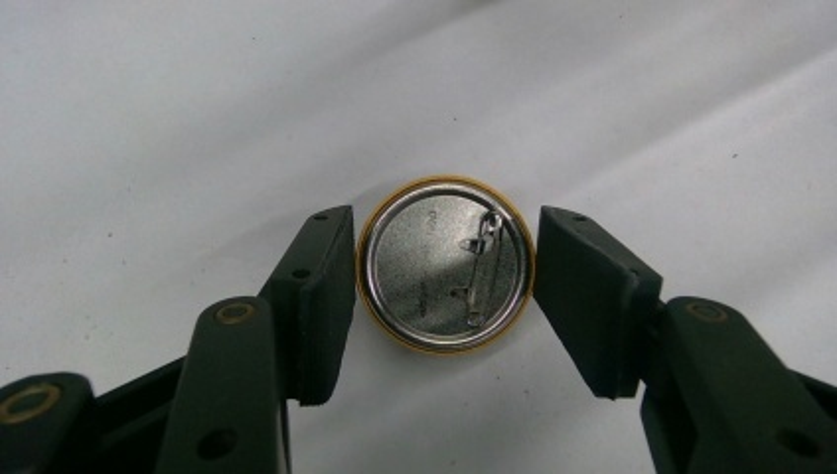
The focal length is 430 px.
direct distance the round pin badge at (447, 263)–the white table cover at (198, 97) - 8.9 cm
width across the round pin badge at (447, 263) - 4.2 cm
